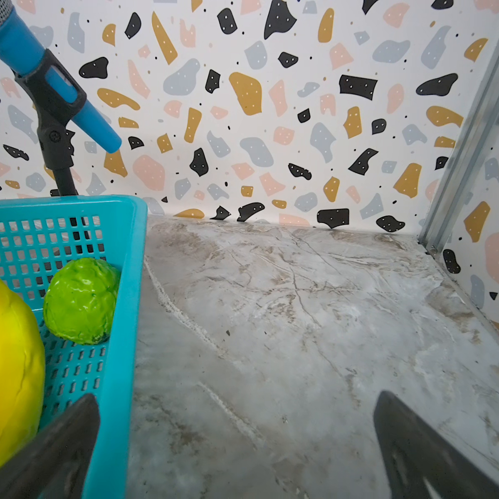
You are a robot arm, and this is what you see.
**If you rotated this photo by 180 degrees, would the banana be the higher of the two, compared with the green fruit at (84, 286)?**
yes

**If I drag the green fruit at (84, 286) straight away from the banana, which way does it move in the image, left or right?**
right

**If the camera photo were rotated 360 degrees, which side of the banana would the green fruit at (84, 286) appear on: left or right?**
right

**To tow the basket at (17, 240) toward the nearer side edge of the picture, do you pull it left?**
yes

